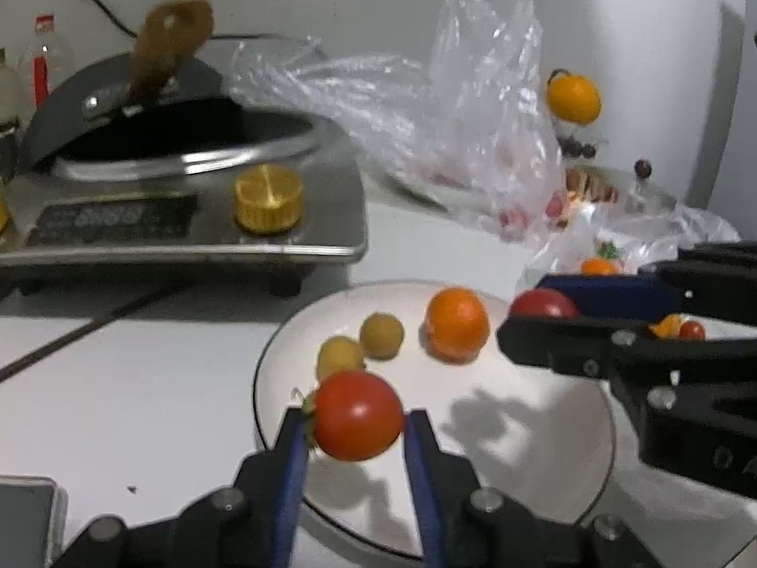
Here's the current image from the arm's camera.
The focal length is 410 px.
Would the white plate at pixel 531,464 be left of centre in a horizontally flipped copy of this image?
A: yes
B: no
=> A
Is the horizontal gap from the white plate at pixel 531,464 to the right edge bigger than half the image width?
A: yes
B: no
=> B
